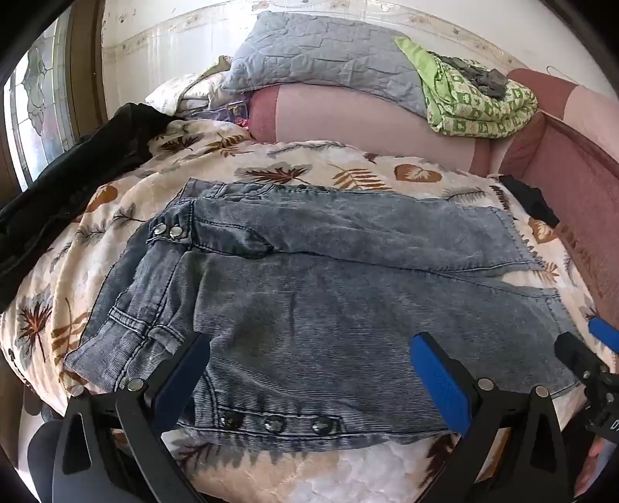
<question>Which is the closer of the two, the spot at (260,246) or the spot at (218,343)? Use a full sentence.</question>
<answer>Between the spot at (260,246) and the spot at (218,343), the one that comes first in depth is the spot at (218,343).</answer>
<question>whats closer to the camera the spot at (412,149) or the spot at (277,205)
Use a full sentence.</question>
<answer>Of the spot at (412,149) and the spot at (277,205), the camera is closer to the spot at (277,205).</answer>
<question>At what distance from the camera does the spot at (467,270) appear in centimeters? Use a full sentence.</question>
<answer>Measured from the camera, the spot at (467,270) is 25.6 cm away.</answer>
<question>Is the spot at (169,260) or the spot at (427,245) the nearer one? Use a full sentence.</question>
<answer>When the spot at (169,260) and the spot at (427,245) are compared by distance to the camera, the closer is the spot at (169,260).</answer>
